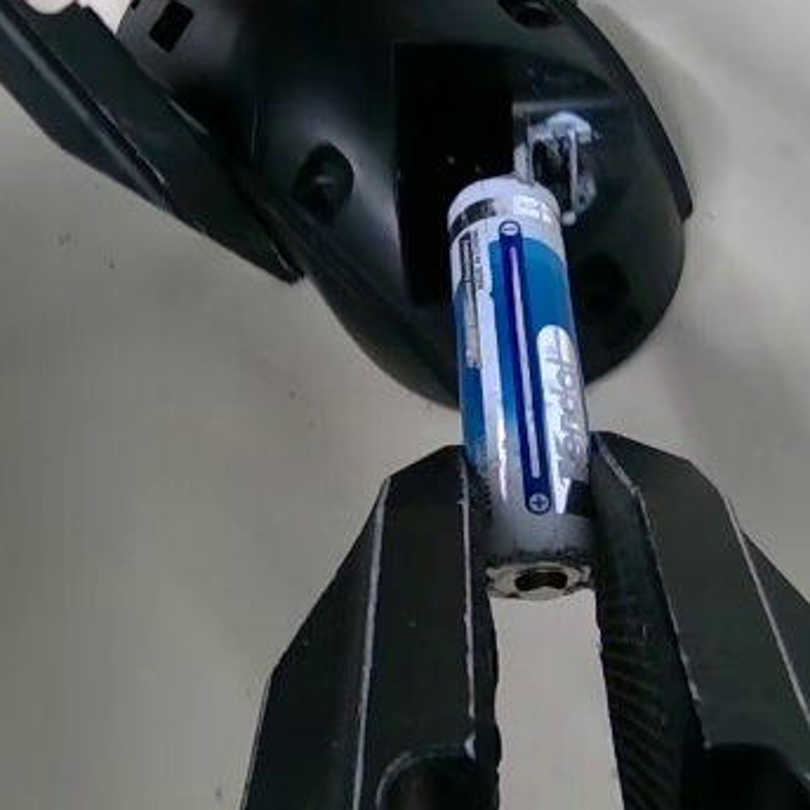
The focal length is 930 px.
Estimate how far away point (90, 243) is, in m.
0.162
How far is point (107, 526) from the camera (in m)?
0.146
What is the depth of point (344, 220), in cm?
13.9
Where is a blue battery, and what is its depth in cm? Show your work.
Position in the image: (519, 384)
Opposite edges: (463, 394), (583, 380)
Size in the image = √((583 - 463)² + (394 - 380)²) = 121 px
Physical size ≈ 1.3 cm
Distance = focal length × physical size / size in the image = 930 × 1.3 / 121 = 10.0 cm
